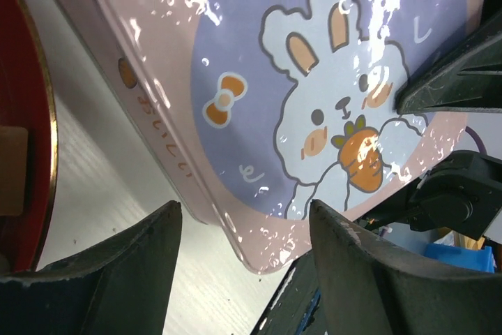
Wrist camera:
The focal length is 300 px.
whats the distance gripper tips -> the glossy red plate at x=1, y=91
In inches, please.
From the fingertips, the distance to the glossy red plate comes to 4.6 inches.
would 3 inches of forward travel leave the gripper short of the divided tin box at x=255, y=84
No
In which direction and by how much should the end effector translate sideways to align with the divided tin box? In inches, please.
The arm's lateral step to align the jaws with the divided tin box is 0.2 inches right.
